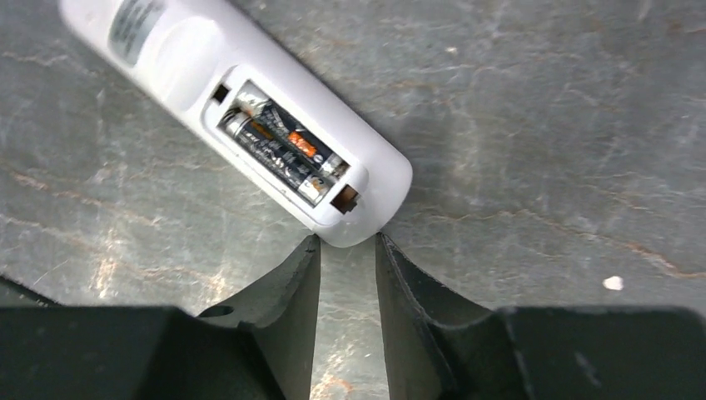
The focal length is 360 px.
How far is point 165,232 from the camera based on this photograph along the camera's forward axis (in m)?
0.168

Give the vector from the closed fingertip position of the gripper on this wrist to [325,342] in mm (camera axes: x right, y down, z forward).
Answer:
(-11, 51, 25)

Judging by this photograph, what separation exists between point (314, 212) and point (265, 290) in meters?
0.047

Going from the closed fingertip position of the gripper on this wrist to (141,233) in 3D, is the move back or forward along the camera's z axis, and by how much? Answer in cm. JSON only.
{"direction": "forward", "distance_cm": 2.1}

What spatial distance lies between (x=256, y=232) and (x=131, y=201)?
0.061 meters

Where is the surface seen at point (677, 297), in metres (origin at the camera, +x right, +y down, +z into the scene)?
(0.129, 0.039, 0.142)

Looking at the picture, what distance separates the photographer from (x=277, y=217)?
0.157 meters

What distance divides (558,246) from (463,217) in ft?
0.128

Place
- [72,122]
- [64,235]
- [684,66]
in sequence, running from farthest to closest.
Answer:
1. [64,235]
2. [72,122]
3. [684,66]

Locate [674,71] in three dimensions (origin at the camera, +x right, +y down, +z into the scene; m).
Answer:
(0.107, -0.043, 0.118)

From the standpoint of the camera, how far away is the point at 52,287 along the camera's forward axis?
190 millimetres

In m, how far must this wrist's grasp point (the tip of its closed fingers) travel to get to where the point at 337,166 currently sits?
0.039

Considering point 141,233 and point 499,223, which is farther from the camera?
point 141,233

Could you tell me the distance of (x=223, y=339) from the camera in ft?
0.144

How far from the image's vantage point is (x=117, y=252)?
0.176 metres

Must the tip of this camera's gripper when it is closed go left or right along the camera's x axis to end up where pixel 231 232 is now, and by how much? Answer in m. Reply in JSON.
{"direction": "left", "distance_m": 0.053}

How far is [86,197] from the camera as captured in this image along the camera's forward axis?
0.554 feet

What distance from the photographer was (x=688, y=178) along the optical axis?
0.127 meters

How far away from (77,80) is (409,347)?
17.1 centimetres

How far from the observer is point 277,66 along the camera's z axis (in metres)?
0.120

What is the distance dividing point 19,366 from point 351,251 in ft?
0.424

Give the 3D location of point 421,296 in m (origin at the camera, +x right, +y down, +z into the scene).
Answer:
(0.016, 0.022, 0.082)

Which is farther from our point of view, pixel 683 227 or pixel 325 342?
pixel 325 342

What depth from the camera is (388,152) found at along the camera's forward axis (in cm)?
12.8

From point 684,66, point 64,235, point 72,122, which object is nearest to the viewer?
point 684,66

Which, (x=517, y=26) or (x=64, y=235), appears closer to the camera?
(x=517, y=26)
